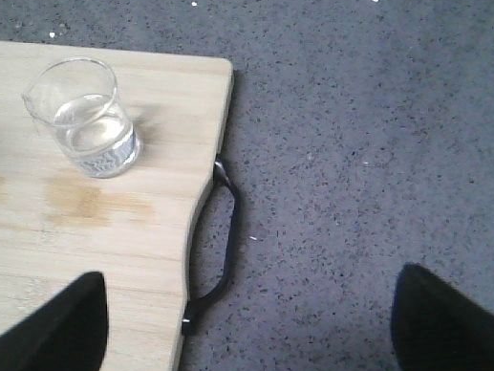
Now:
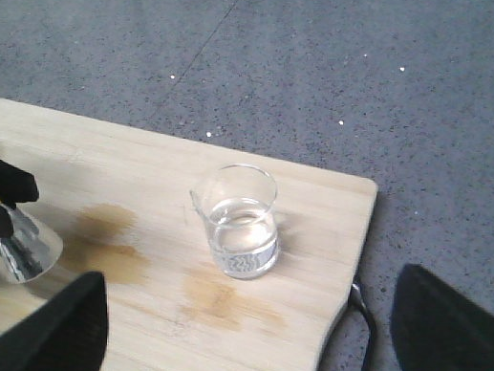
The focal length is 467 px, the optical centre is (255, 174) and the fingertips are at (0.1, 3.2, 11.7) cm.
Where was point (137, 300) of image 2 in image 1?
out of view
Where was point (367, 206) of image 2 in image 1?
[223, 85]
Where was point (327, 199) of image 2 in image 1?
[183, 85]
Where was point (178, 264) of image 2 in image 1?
[36, 175]
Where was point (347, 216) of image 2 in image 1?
[204, 99]
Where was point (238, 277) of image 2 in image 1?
[101, 177]
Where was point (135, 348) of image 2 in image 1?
[4, 263]
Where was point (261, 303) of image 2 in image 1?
[128, 196]
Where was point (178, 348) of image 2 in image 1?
[49, 254]
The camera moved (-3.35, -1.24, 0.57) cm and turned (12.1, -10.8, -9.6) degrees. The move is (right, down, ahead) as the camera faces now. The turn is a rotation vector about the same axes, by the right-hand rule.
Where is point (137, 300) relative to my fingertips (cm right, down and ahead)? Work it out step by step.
In image 1: out of view, so can't triangulate
Depth by eye ~ 29.6 cm
Right of the camera = (x - centre x) * depth / focal length = (137 - 255) * 29.6 / 467 = -7.5 cm
Down from the camera = (y - centre y) * depth / focal length = (300 - 174) * 29.6 / 467 = 8.0 cm
From the fingertips = (right, down, depth) - fingertips = (-7.5, 8.0, 29.6) - (0.1, 3.2, 11.7) = (-7.6, 4.8, 17.9) cm
Between the fingers? no
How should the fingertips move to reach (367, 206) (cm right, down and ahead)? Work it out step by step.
In image 1: (223, 85)
Lens distortion: small
With the camera's turn undone = (223, 85) rotated by (-12.1, 10.8, 9.6) degrees = (318, 188)
Disparity in x = 318 - 367 = -49 px
Pixels from centre = 318 - 255 = 63 px
Depth = (focal length * move right - pixels from centre * move ahead) / disparity = (467 * (-3.35) - 63 * 0.57) / (-49) = (-1564.45 - 35.91) / (-49) = -1600.36 / (-49) = 32.7 cm
Right of the camera = (x - centre x) * depth / focal length = (367 - 255) * 32.7 / 467 = 7.8 cm
Down from the camera = (y - centre y) * depth / focal length = (206 - 174) * 32.7 / 467 = 2.2 cm
From the fingertips = (right, down, depth) - fingertips = (7.8, 2.2, 32.7) - (0.1, 3.2, 11.7) = (7.7, -1.0, 21.0) cm
Between the fingers? no
